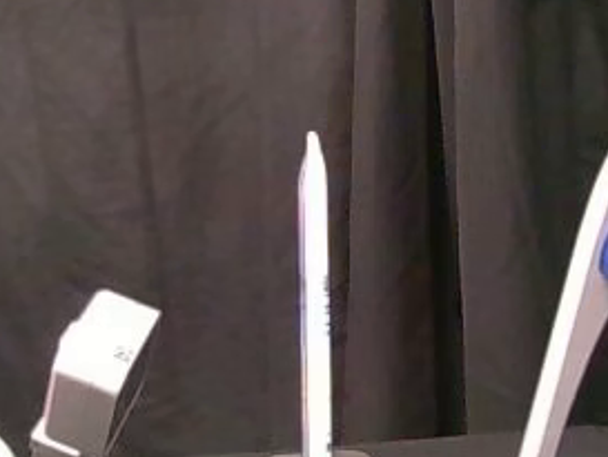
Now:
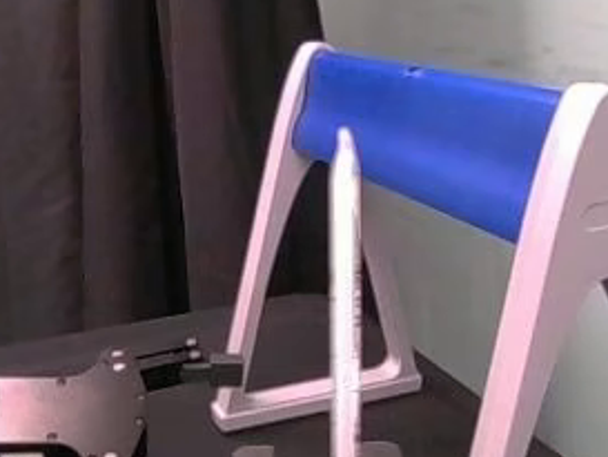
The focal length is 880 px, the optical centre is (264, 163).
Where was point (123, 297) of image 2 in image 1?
[388, 397]
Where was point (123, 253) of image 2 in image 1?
[390, 345]
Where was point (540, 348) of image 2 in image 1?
out of view
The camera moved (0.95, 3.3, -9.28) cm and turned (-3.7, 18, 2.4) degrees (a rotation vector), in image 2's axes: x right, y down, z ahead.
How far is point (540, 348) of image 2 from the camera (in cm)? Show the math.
In image 1: out of view, so can't triangulate
Depth: about 36.0 cm
